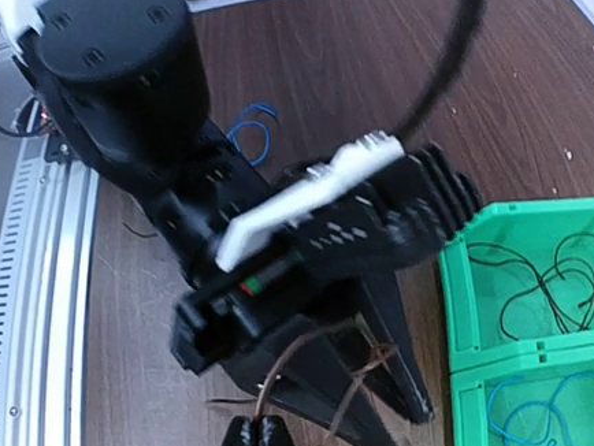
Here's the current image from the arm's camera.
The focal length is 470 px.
Looking at this photo, what's the depth of the point at (507, 441)? Answer in cm. A rough figure will do. Answer: From the viewpoint of this photo, the point at (507, 441) is 33 centimetres away.
Give the depth of the point at (500, 231) relative to the camera. Answer in cm. A rough figure will do. Answer: Looking through the camera, the point at (500, 231) is about 37 centimetres away.
What's the distance between the point at (500, 231) and the point at (100, 123)? Answer in cm. A rough figure will do. Answer: The distance separating the point at (500, 231) and the point at (100, 123) is roughly 32 centimetres.
which one is more distant the point at (100, 123) or the point at (144, 342) Answer: Ranking the point at (100, 123) and the point at (144, 342) by depth, the farther comes out as the point at (144, 342).
How far is the point at (144, 342) to the point at (257, 371)? Answer in cm. A rough figure will do. Answer: The point at (144, 342) and the point at (257, 371) sit about 25 centimetres from each other.
Is distance camera to the point at (257, 371) smaller than 30 centimetres? Answer yes or no. Answer: Yes.
What distance is the point at (542, 182) from the camera at? Answer in cm. A rough figure will do. Answer: From where the picture was taken, the point at (542, 182) is about 44 centimetres away.
